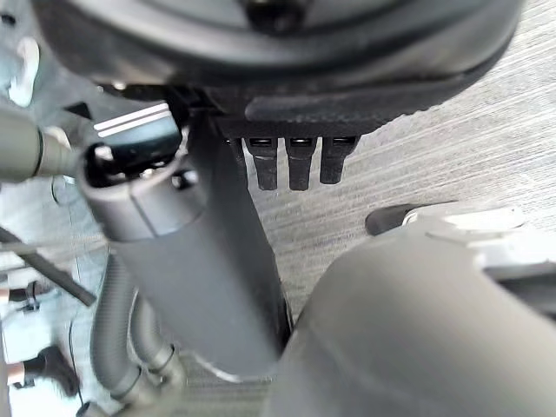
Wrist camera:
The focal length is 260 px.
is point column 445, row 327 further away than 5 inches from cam No.
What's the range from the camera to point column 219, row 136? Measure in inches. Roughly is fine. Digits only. 2
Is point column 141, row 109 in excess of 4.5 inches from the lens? No.
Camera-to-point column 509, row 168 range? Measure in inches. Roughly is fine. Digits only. 20
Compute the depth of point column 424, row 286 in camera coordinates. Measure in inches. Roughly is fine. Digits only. 3
